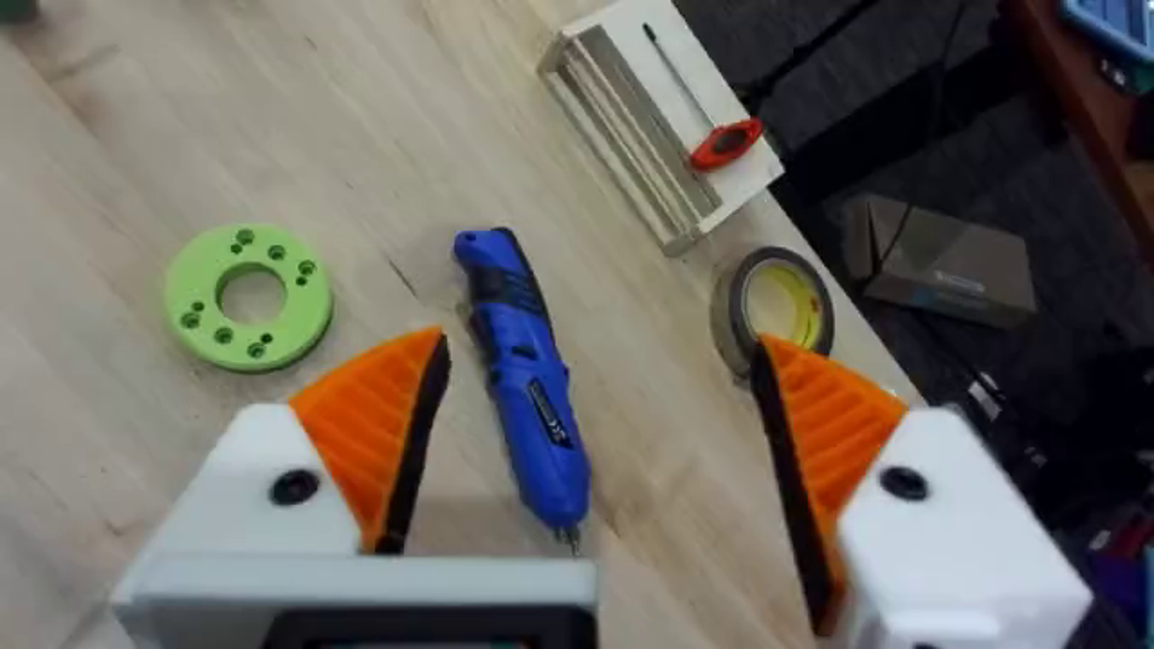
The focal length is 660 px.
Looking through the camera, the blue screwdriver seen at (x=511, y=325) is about 16.9 inches away.
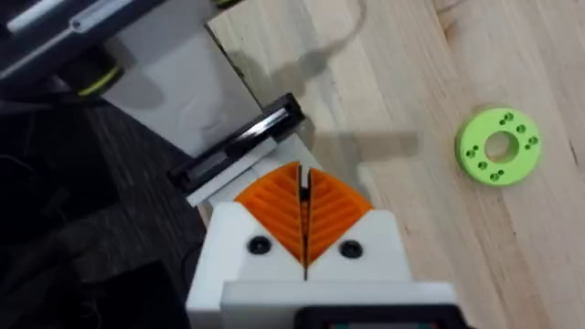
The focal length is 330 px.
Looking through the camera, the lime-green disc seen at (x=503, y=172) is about 14.9 inches away.
